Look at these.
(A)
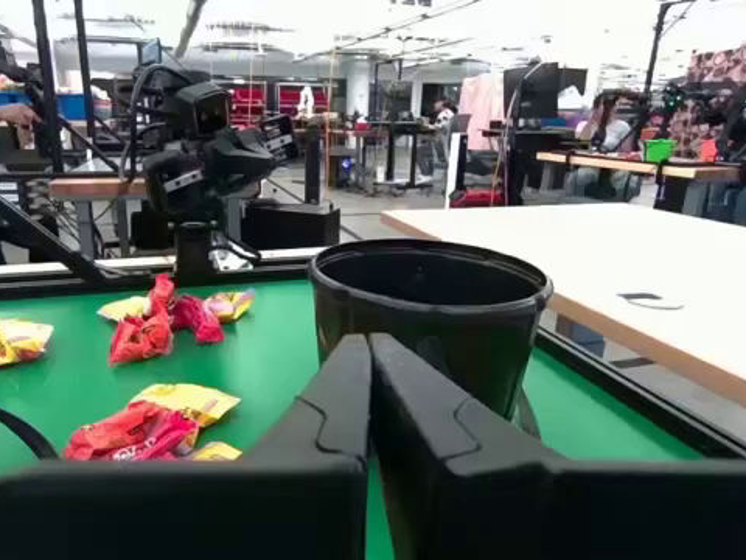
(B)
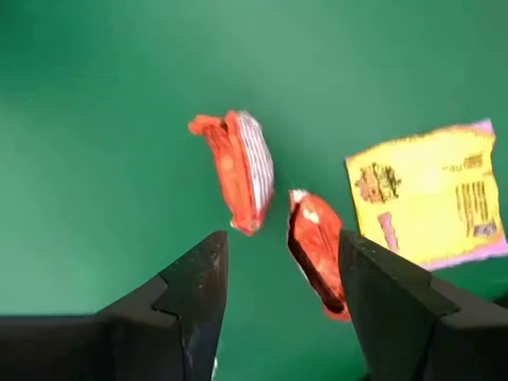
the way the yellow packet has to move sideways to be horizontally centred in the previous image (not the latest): right.
